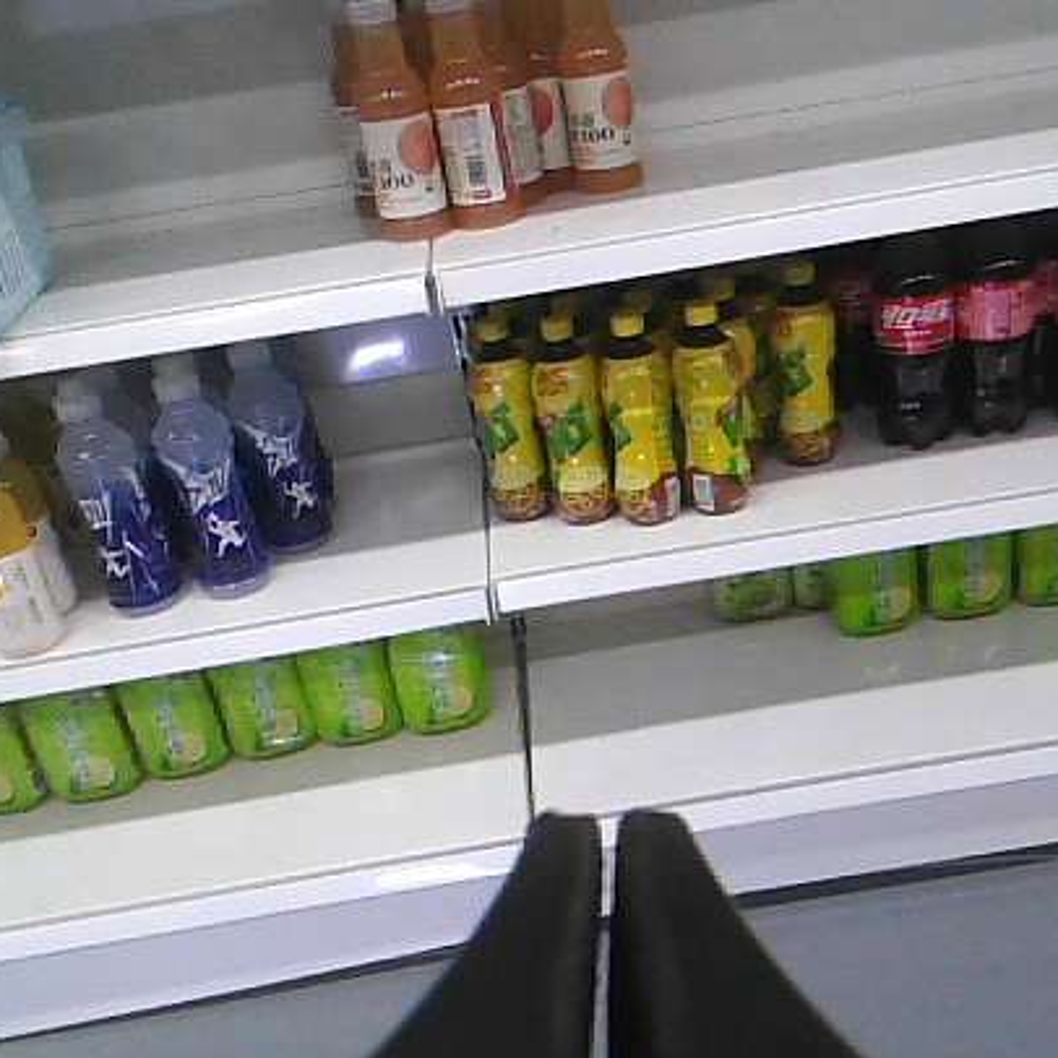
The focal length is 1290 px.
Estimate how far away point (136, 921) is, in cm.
126.7
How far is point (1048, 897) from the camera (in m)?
1.324
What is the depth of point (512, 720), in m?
1.451
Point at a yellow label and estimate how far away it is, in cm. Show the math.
Pixel: (803, 332)
Edges: (803, 308), (803, 431)
Size in the image = 431 - 308 = 123 px
Real size ~ 12.4 cm
Depth = focal length * real size / size in the image = 1290 * 12.4 / 123 = 130.0 cm
